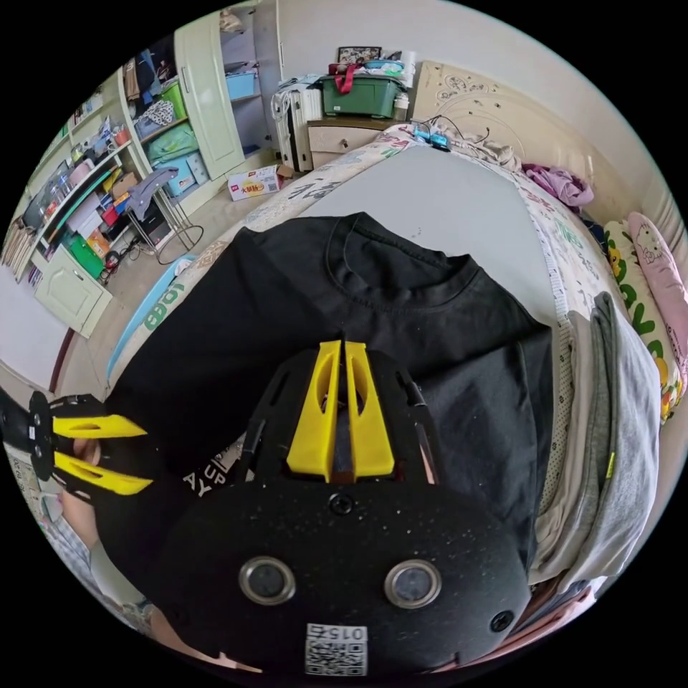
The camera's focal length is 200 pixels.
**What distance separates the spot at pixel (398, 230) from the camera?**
28.2cm.

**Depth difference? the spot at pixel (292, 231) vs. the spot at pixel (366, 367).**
17.3cm.

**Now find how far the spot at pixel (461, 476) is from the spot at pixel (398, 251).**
26.9cm.

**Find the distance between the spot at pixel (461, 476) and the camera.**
14.1cm.

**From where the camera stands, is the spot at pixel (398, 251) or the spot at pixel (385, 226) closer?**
The spot at pixel (398, 251).

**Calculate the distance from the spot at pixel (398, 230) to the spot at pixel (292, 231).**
16.5cm.

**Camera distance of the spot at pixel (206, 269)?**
28.1cm.

